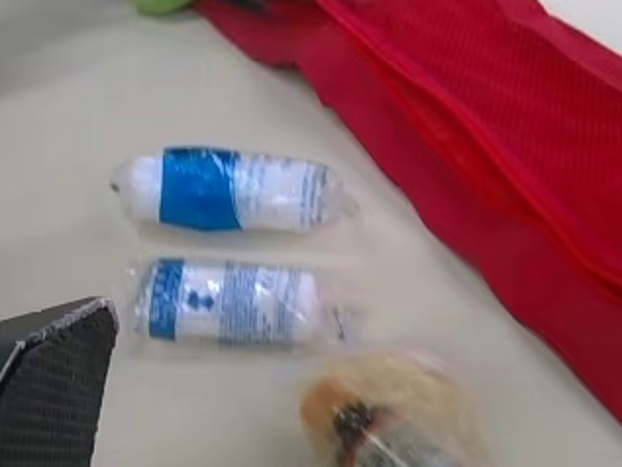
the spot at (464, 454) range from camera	25.0 cm
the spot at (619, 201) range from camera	34.5 cm
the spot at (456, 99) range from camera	39.5 cm
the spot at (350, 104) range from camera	40.1 cm
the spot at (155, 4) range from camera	46.6 cm
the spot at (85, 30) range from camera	46.1 cm
